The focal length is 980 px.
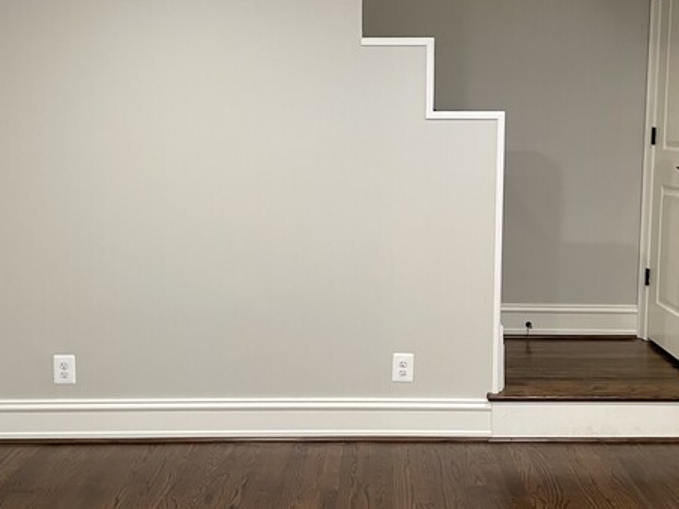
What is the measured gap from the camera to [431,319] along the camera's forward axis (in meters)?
3.92

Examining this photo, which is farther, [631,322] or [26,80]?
[631,322]

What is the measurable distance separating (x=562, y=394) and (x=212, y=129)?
5.73 ft

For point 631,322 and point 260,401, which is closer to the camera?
point 260,401

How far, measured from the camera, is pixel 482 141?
12.5 ft

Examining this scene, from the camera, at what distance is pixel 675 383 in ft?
13.3

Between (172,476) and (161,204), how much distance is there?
3.44 ft

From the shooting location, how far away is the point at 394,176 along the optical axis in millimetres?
3862

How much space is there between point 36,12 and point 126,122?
20.8 inches

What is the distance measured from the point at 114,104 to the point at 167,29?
0.35 metres

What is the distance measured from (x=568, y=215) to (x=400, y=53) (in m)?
1.55

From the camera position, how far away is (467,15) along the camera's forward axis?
187 inches

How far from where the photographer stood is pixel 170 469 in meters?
3.66

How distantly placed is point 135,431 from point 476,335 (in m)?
1.43

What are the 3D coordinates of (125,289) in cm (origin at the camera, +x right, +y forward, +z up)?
(-85, 392, -14)

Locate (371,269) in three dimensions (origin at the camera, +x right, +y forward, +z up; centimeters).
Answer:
(13, 391, -6)

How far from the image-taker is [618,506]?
3.27m

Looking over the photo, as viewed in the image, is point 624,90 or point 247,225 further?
point 624,90

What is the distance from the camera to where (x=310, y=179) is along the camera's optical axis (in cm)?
386

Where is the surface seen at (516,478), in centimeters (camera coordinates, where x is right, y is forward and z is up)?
(64, 354, -81)

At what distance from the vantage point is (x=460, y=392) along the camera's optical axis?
3.95m
